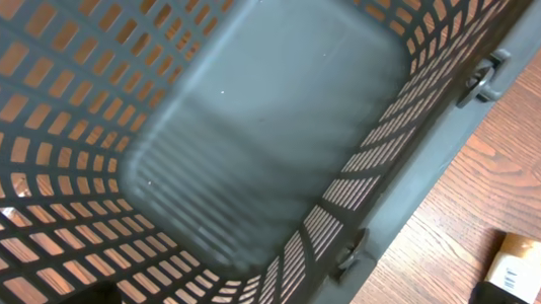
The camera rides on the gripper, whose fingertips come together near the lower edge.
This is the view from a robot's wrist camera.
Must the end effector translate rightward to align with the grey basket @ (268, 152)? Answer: Nope
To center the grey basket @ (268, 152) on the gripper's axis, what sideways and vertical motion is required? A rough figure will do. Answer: 3 cm to the left and 8 cm down
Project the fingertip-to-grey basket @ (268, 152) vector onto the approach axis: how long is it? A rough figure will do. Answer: 32 cm
